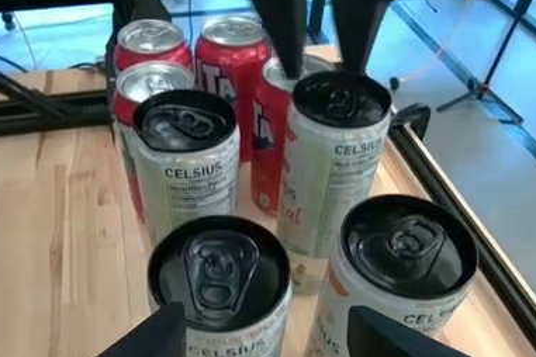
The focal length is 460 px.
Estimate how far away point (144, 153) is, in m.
0.23
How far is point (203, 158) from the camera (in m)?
0.22
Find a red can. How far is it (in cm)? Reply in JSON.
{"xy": [232, 45], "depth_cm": 35.5}
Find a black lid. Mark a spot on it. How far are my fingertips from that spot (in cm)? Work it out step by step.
Where the fingertips would meet: pixel (281, 320), depth: about 10.9 cm
Black lid: pixel (186, 121), depth: about 23.6 cm
Ahead = object depth - fingertip depth = 23.6 - 10.9 = 12.7 cm
Right of the fingertips: about -3.7 cm
Down from the fingertips: about -8.1 cm
Distance = sqrt(ahead^2 + right^2 + down^2) = sqrt(12.7^2 + (-3.7)^2 + (-8.1)^2) = 15.5 cm
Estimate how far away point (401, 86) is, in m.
2.39
